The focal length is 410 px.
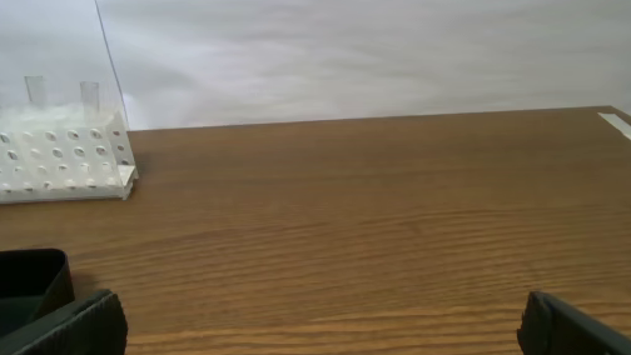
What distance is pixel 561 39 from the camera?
0.607m

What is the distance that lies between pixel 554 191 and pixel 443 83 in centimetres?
24.5

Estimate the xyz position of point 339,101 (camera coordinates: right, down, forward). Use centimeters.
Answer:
(3.8, -11.6, 63.0)

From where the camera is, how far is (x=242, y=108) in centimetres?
62.0

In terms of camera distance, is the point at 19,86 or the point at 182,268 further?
the point at 19,86

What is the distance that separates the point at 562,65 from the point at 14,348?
0.740 m

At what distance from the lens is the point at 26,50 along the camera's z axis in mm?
551

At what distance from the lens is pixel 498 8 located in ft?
1.892

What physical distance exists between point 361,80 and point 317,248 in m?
0.320

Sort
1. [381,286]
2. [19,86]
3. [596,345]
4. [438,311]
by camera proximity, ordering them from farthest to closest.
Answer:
[19,86]
[381,286]
[438,311]
[596,345]

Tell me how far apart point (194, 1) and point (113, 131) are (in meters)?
0.215

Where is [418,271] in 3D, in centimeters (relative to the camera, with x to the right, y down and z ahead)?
(9.1, 8.3, 35.4)

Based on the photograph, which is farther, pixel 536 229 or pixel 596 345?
pixel 536 229

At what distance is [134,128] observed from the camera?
2.033 ft

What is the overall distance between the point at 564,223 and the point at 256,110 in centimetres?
43.2

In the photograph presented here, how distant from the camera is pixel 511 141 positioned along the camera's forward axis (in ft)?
1.877

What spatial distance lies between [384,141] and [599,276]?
306 mm

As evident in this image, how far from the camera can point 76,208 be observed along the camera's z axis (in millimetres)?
446

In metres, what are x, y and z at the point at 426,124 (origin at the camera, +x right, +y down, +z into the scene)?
(0.170, -0.081, 0.627)

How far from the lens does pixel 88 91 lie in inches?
22.18

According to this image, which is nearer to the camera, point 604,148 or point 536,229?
point 536,229

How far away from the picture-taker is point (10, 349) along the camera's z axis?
0.067 meters

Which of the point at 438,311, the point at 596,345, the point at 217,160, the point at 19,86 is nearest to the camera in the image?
the point at 596,345
